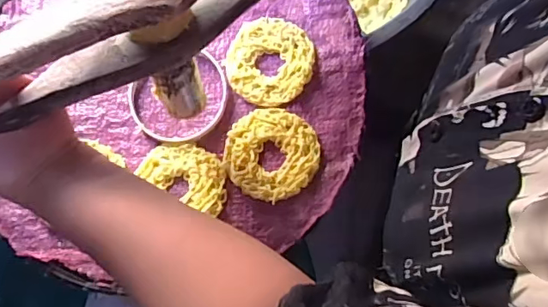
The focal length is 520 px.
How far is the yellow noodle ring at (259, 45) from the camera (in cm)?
46.0
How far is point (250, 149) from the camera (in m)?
0.434
